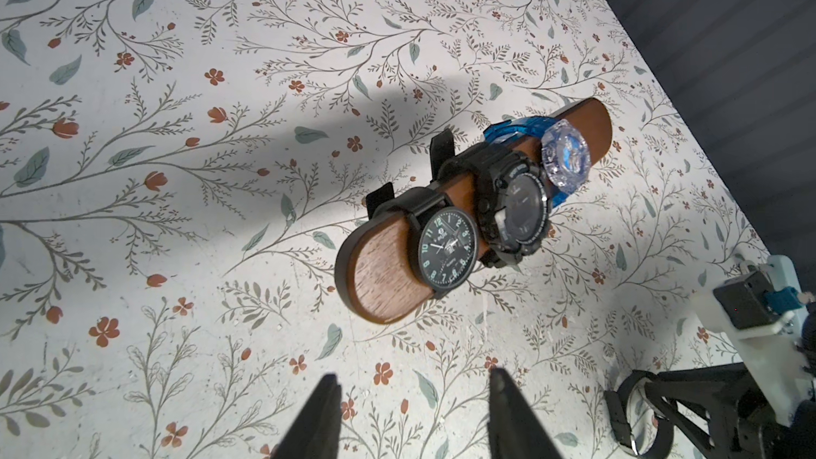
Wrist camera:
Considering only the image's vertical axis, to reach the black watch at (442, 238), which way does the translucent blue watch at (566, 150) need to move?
Down
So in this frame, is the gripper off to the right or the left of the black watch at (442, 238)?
Left
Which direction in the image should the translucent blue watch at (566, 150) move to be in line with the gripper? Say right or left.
Left
